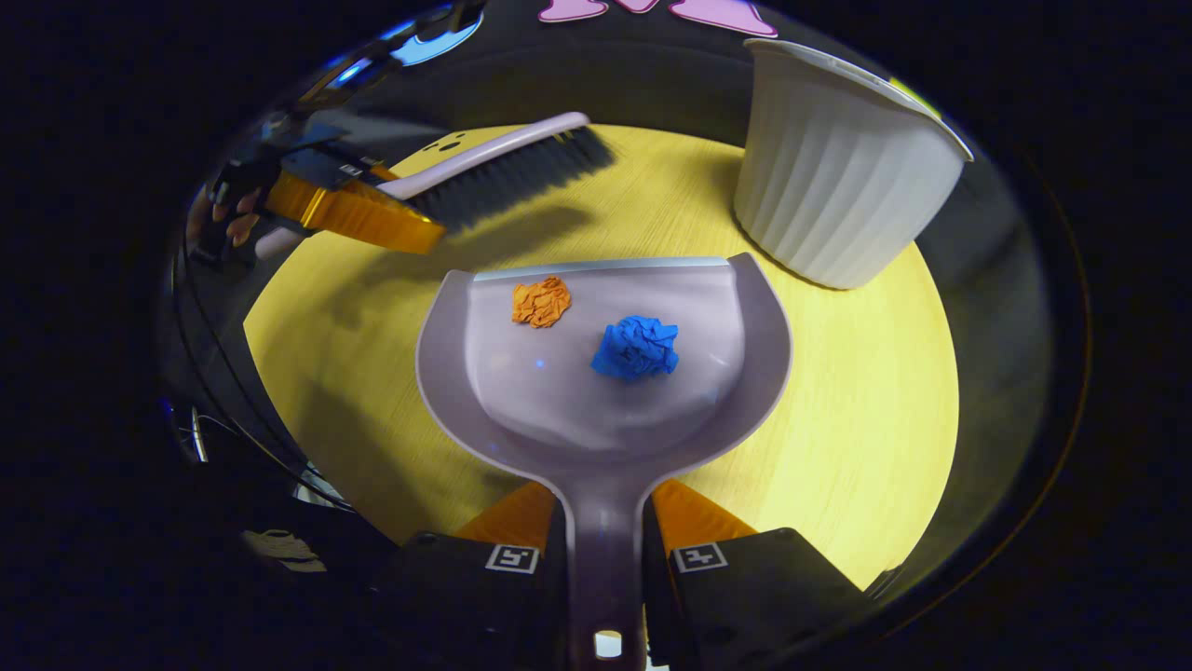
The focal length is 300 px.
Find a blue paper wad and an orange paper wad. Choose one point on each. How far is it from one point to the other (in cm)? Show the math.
Blue paper wad: at (636, 348), depth ≈ 16.9 cm
Orange paper wad: at (541, 301), depth ≈ 19.1 cm
Offset in the image plane ≈ 6.8 cm
Depth offset = 19.1 - 16.9 = 2.2 cm
Straight-line distance = √(offset in the image plane² + depth offset²) = √(6.8² + 2.2²) = 7.1 cm
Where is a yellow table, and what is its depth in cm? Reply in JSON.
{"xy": [839, 448], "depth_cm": 13.8}
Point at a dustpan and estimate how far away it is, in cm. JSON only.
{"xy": [547, 404], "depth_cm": 17.2}
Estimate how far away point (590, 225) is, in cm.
25.0
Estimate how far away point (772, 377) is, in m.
0.131
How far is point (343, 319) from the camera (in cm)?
23.3
